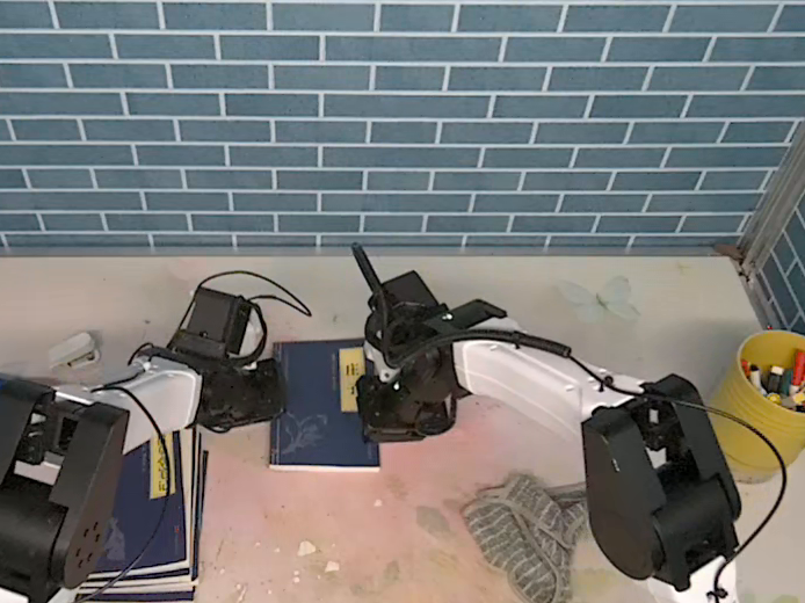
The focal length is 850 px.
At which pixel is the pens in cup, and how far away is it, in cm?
(793, 387), 95.9 cm
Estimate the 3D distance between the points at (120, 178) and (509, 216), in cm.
55.5
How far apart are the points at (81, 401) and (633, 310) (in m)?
0.835
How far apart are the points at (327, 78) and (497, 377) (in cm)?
49.9
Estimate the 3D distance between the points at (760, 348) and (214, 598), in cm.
65.8
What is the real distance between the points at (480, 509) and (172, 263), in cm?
56.3
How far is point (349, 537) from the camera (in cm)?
95.9
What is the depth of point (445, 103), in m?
1.078
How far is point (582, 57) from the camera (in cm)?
102.9
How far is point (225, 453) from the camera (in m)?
1.014
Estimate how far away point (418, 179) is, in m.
1.154
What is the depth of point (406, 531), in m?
0.964
